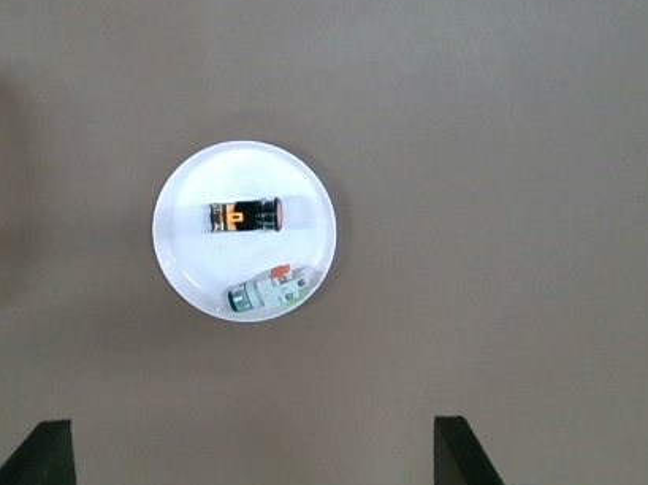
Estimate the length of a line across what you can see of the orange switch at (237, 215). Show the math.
True size: about 7.1 cm
Opposite edges: (209, 217), (281, 214)
Size in pixels = sqrt((281 - 209)^2 + (217 - 214)^2) = 72 px
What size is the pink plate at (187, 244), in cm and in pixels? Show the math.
True size: about 18.6 cm
Opposite edges: (152, 232), (336, 232)
Size in pixels = 336 - 152 = 184 px
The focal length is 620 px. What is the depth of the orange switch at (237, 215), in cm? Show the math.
Depth = focal length * true size / size in pixels = 620 * 7.1 / 72 = 61.1 cm
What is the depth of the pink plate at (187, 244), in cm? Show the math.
Depth = focal length * true size / size in pixels = 620 * 18.6 / 184 = 62.7 cm
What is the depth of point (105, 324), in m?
0.654
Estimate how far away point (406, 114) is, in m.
0.609
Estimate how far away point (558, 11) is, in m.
0.589
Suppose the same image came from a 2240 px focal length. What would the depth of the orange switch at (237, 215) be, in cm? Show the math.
Depth = focal length * true size / size in pixels = 2240 * 7.1 / 72 = 220.9 cm
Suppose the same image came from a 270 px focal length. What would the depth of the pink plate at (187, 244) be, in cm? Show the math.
Depth = focal length * true size / size in pixels = 270 * 18.6 / 184 = 27.3 cm
